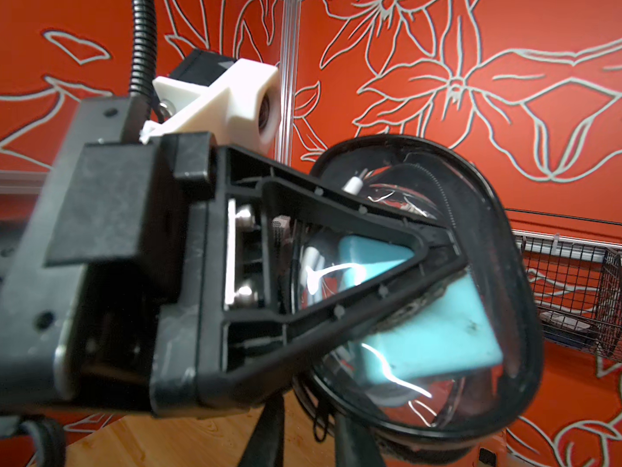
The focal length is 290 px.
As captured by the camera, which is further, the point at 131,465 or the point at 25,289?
the point at 131,465

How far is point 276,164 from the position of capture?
0.11m

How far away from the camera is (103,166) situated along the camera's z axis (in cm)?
8.1

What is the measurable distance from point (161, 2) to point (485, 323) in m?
0.72

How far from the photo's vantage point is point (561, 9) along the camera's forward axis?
0.49m

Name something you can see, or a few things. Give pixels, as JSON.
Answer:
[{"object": "pouch", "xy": [512, 298]}, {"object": "teal plug", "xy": [436, 339]}]

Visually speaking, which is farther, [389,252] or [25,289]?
[389,252]

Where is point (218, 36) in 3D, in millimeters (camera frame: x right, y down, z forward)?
(-207, -409, 656)

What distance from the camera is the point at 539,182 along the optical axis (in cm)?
52.7

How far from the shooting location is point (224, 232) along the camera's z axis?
0.09m

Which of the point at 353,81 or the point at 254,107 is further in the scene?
the point at 353,81

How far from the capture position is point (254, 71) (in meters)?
0.14

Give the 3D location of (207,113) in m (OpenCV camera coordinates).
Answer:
(-0.044, -0.047, 0.124)

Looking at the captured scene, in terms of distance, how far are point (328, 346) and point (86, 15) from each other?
0.64 meters

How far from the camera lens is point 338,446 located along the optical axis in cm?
7.2

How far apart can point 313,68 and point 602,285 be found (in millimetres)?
743

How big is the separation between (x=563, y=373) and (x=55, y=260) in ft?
2.42

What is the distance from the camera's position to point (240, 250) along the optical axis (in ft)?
0.32
